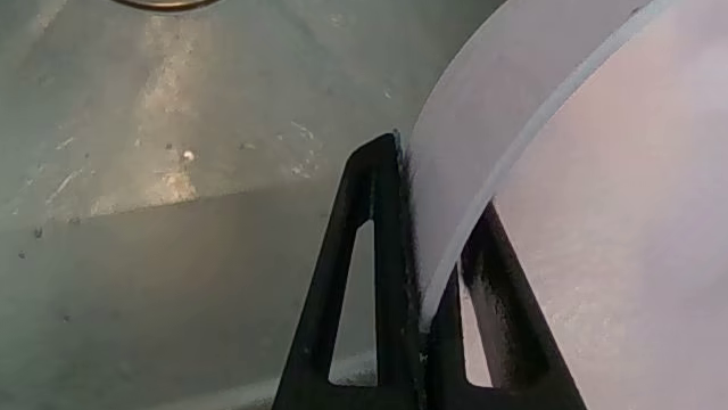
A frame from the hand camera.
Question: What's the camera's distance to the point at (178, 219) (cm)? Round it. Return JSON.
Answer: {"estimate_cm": 36}

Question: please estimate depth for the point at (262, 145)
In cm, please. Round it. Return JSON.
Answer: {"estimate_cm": 36}

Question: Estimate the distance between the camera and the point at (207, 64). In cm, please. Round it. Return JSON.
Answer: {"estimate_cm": 34}

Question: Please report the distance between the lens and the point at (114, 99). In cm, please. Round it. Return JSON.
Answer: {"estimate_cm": 33}

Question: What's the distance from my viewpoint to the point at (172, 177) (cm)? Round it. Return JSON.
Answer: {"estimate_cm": 35}

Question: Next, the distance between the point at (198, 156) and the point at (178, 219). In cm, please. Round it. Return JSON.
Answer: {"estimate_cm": 3}

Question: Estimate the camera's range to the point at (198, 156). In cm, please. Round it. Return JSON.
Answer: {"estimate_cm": 35}

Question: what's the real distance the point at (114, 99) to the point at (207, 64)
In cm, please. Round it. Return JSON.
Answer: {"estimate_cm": 5}

